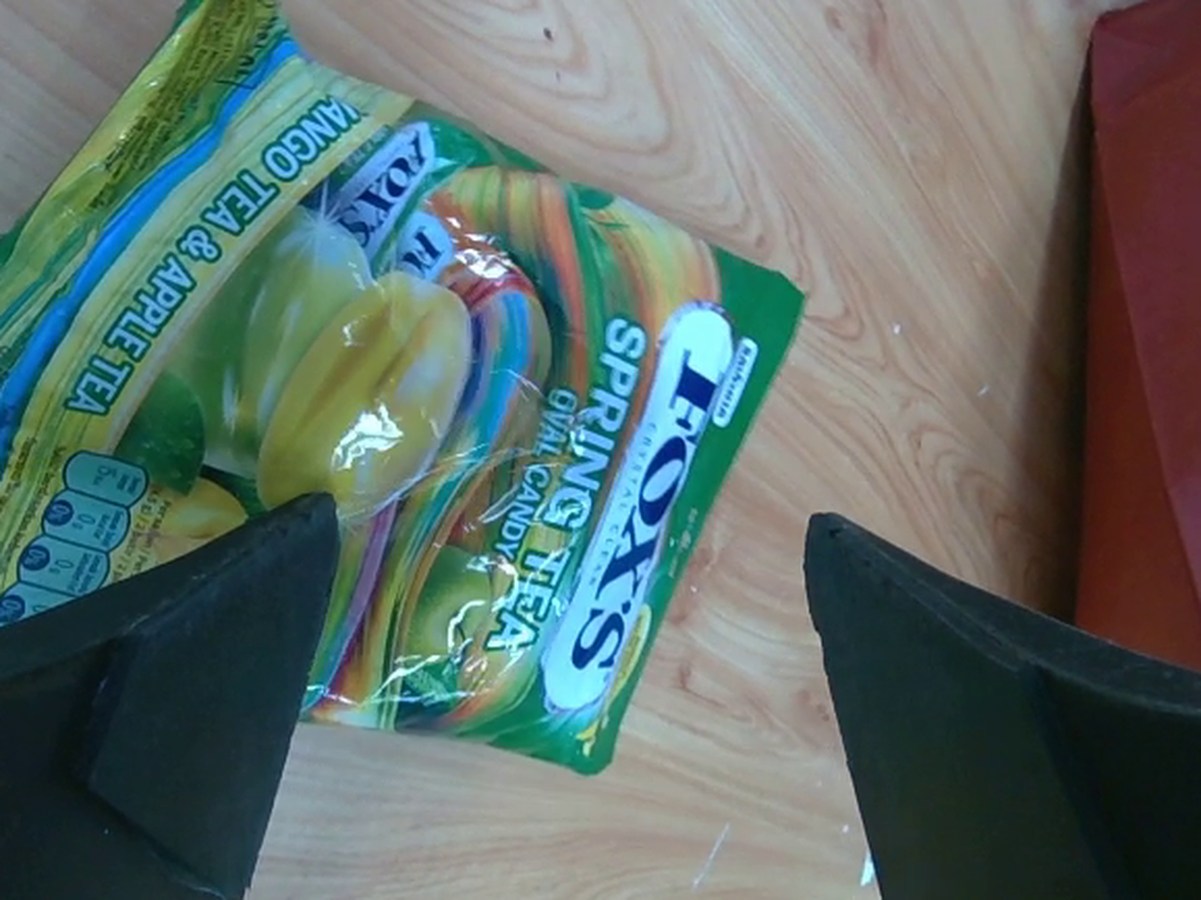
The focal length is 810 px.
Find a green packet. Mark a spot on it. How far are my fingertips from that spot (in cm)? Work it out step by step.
Where the fingertips would meet: at (564, 523), depth ≈ 14.9 cm
Green packet: at (291, 285), depth ≈ 13.9 cm
Ahead = object depth - fingertip depth = 13.9 - 14.9 = -1.0 cm
Right of the fingertips ≈ -4.7 cm
Down from the fingertips ≈ -4.2 cm
Distance = √(ahead² + right² + down²) = √((-1.0)² + (-4.7)² + (-4.2)²) = 6.4 cm
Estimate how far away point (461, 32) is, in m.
0.177
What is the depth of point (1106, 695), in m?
0.067
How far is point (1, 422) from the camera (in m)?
0.125
